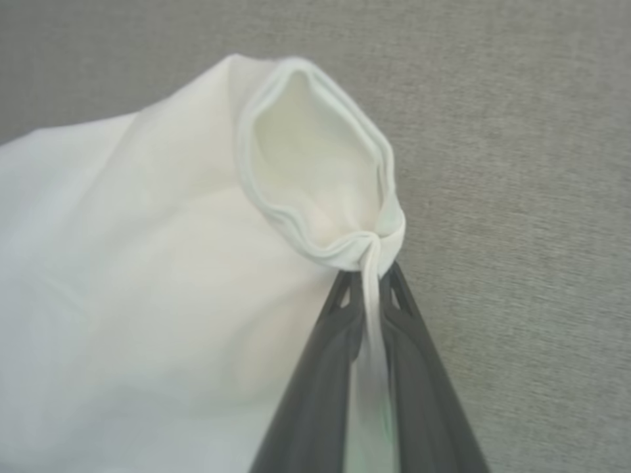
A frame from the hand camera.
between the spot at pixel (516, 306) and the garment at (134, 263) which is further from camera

the garment at (134, 263)

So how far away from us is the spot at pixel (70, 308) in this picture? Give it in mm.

The depth is 156 mm.

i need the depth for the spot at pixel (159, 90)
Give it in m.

About 0.166 m from the camera.

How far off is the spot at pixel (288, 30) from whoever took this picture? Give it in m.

The spot at pixel (288, 30) sits about 0.156 m away.

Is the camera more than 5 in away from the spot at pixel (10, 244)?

yes

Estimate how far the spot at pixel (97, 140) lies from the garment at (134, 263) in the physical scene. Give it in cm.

It comes to 5.9 cm.

